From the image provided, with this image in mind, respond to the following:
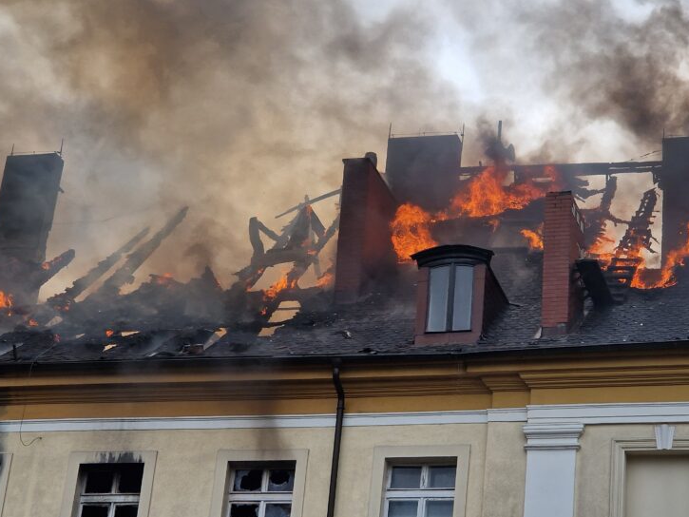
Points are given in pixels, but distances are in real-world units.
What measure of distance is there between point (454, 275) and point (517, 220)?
249 inches

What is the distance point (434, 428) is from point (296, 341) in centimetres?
295

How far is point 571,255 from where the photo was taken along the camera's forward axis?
2051cm

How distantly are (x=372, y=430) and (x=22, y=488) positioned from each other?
504cm

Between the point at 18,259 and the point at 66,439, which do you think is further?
the point at 18,259

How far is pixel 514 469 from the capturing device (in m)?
18.5

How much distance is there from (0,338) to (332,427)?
6166 millimetres

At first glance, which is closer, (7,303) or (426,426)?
(426,426)

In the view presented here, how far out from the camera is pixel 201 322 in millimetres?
22583

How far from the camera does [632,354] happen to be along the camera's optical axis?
18325 mm

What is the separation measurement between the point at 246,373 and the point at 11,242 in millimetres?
8662

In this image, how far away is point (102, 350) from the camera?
70.6 feet

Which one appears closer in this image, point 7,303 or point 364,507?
point 364,507

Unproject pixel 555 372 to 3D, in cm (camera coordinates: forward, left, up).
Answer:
(1869, -266, -143)

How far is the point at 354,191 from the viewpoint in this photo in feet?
82.1

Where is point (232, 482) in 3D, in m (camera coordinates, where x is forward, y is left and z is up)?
(20.02, 1.51, -3.02)

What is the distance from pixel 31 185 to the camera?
28.2 meters

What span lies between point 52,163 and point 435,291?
35.0 ft

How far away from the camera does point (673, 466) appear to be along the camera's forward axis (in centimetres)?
1798

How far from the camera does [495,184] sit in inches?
1091

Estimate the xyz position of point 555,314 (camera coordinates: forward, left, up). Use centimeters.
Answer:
(1998, -284, -75)
